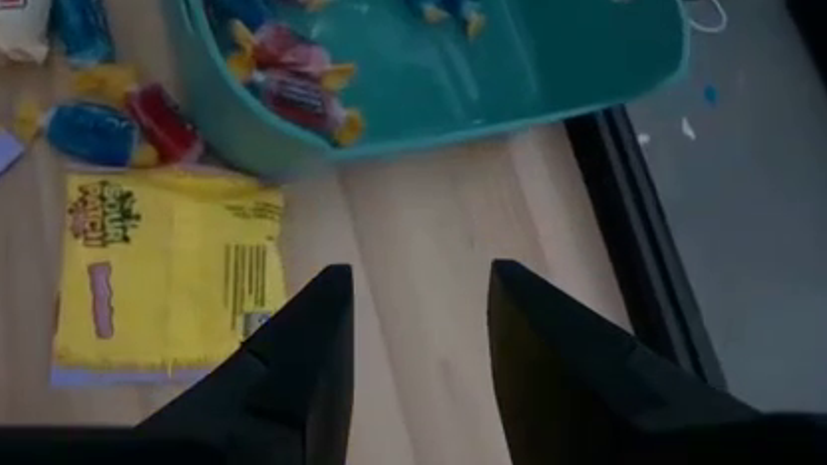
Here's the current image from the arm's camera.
**For a two-finger grasp, how wide is the yellow packet?**
~7.7 centimetres

